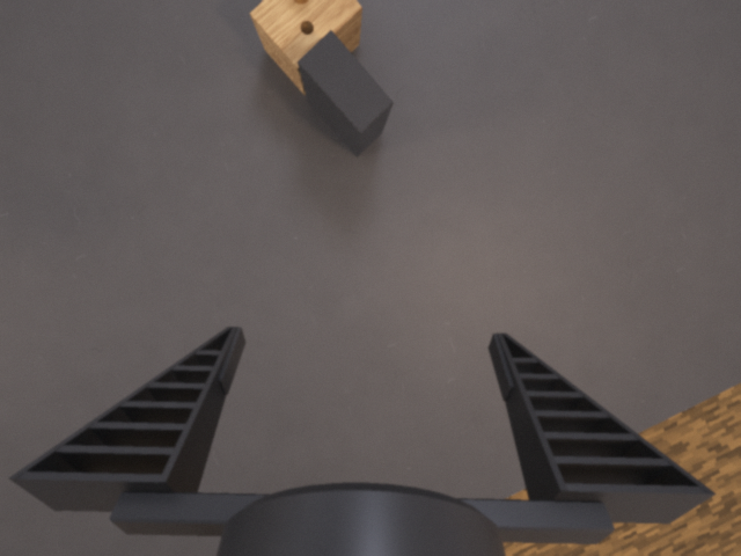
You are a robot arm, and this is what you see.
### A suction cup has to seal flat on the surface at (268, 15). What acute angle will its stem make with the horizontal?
90 degrees

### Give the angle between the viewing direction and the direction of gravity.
8 degrees

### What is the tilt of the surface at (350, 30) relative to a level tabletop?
90 degrees

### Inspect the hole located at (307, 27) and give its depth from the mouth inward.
1.2 cm

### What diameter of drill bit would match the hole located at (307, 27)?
1.2 cm

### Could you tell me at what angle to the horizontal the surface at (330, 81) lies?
0 degrees

